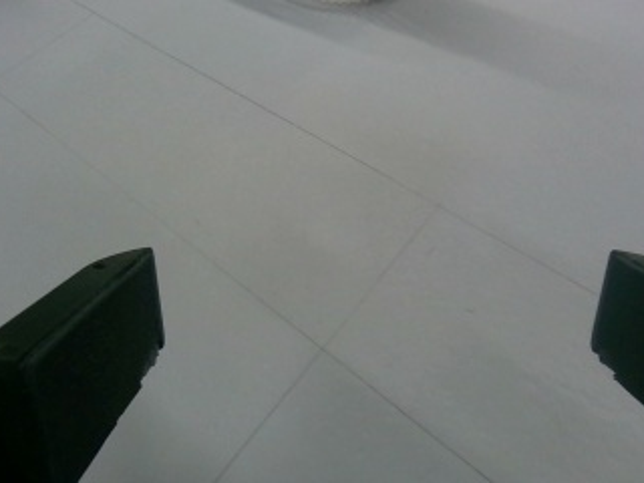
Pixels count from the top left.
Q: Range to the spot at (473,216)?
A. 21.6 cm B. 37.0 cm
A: A
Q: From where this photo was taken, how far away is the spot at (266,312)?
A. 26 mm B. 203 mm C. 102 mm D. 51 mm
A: B
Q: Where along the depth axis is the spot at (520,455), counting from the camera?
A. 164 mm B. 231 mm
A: A
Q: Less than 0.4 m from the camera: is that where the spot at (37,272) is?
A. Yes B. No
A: A
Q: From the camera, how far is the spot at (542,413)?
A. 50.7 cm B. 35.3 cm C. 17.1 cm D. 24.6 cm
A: C
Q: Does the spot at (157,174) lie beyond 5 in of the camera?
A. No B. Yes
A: B
